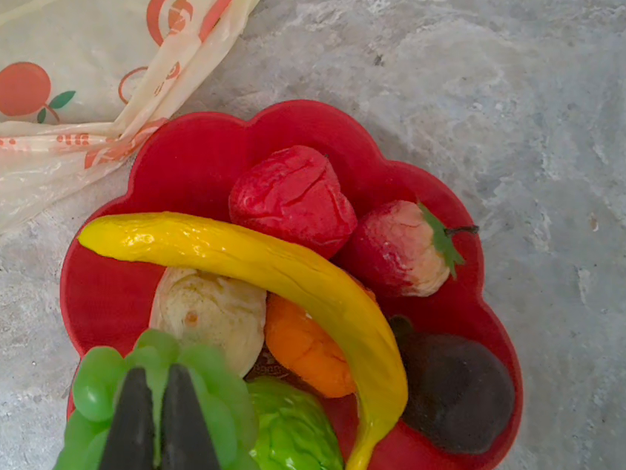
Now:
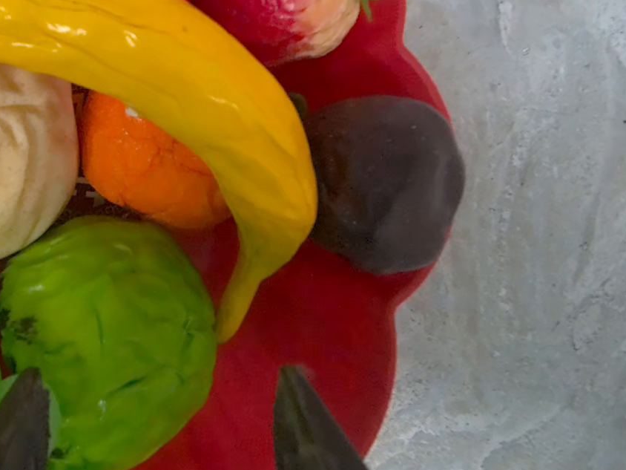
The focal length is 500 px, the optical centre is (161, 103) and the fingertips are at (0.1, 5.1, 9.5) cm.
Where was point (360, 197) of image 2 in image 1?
[430, 401]
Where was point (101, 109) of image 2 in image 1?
[282, 309]
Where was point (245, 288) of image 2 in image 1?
[364, 451]
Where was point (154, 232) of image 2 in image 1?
[309, 397]
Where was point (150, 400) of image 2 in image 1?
out of view
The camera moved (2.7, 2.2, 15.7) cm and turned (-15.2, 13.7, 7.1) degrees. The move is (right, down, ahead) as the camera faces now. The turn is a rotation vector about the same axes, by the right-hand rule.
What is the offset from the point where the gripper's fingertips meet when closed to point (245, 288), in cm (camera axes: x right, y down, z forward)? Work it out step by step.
Match in image 1: (364, 451)
Lens distortion: small, but non-square pixels can throw off triangulation
Depth by eye ≈ 15.8 cm
Right of the camera ≈ 2.7 cm
Down from the camera ≈ 5.4 cm
Offset = (right, down, depth) - fingertips = (2.7, 5.4, 15.8) - (0.1, 5.1, 9.5) = (2.6, 0.3, 6.3) cm
If I closed now, would that point be between the fingertips? no
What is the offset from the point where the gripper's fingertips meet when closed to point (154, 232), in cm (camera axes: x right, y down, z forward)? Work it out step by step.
Match in image 1: (309, 397)
Lens distortion: small
Without the rotation = (309, 397) rotated by (15.2, -13.7, -7.1) degrees = (199, 221)
Shift in x = 199 - 154 = 45 px
Pixels from centre = 199 - 161 = 38 px
Depth = (focal length * move right - pixels from centre * move ahead) / shift = (500 * 2.7 - 38 * 15.7) / 45 = (1350 - 596.6) / 45 = 753.4 / 45 = 16.7 cm
Right of the camera ≈ -0.2 cm
Down from the camera ≈ 4.0 cm
Offset = (right, down, depth) - fingertips = (-0.2, 4.0, 16.7) - (0.1, 5.1, 9.5) = (-0.3, -1.1, 7.2) cm
If I closed now, would that point be between the fingertips? no
